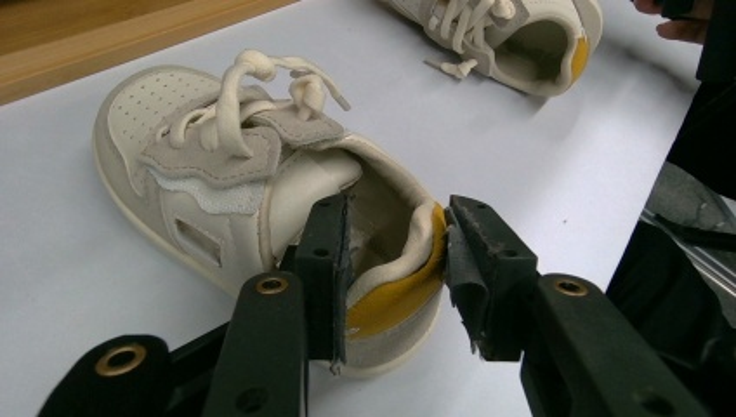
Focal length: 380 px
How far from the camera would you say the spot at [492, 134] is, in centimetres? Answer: 24.0 cm
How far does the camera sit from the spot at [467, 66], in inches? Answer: 9.8 in
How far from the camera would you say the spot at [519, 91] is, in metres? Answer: 0.270 m
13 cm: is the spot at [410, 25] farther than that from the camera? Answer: yes
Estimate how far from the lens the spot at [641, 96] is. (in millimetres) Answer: 305 mm
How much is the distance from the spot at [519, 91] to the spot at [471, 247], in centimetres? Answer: 22.0 cm
